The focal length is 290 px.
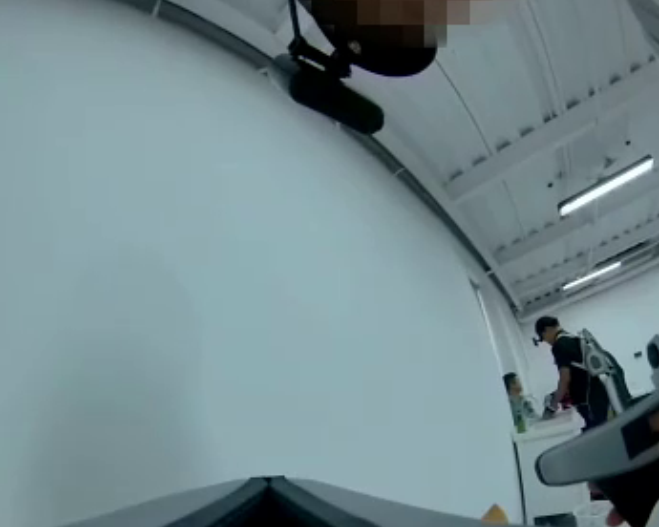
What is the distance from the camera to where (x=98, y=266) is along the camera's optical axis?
34.8cm

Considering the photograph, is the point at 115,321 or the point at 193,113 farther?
the point at 193,113

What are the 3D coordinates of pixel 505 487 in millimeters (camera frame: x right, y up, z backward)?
(1086, -1184, -1256)

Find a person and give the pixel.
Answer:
[577,371]

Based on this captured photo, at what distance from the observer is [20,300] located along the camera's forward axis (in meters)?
0.238

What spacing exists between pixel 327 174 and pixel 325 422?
0.965m

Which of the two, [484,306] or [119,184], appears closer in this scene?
[119,184]

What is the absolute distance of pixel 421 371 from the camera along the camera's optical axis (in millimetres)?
967

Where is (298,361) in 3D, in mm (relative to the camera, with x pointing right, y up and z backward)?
(-58, -196, -553)

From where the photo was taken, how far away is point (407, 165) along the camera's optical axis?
2.083 meters

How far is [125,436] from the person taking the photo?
25.3 cm

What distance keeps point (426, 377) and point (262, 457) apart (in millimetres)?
767

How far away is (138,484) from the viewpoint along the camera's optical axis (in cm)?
23.0

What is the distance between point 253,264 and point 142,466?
441mm

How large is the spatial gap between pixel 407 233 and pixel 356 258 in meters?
0.765

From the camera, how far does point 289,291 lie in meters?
0.649

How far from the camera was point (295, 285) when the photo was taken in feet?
2.206

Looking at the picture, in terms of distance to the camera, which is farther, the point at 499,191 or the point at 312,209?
the point at 499,191
